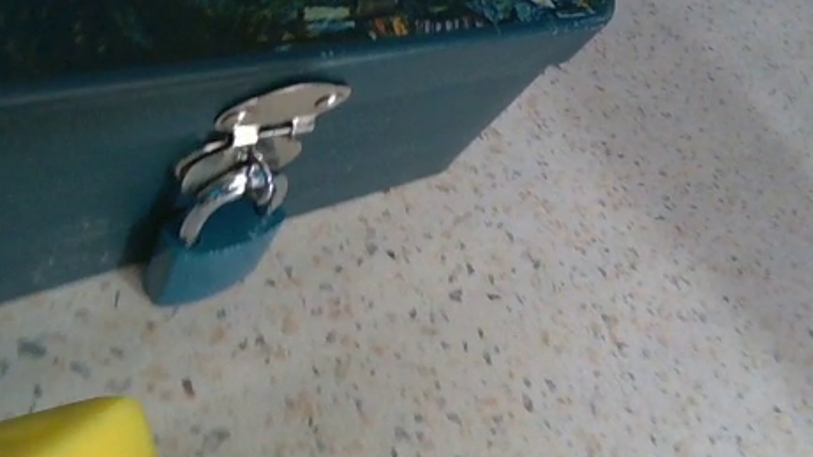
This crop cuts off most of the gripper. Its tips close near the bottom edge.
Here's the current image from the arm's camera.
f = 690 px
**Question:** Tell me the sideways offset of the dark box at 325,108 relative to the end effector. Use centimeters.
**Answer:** 3 cm left

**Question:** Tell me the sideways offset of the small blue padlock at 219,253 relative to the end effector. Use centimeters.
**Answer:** 5 cm left

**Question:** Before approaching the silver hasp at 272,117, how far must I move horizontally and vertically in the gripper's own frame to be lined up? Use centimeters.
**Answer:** 3 cm left, 3 cm up

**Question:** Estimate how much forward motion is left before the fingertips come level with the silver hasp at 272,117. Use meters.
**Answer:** 0.03 m

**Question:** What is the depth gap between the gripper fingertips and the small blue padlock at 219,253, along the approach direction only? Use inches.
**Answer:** 2 in

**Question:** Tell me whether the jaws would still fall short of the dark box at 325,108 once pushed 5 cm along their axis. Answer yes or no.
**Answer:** No

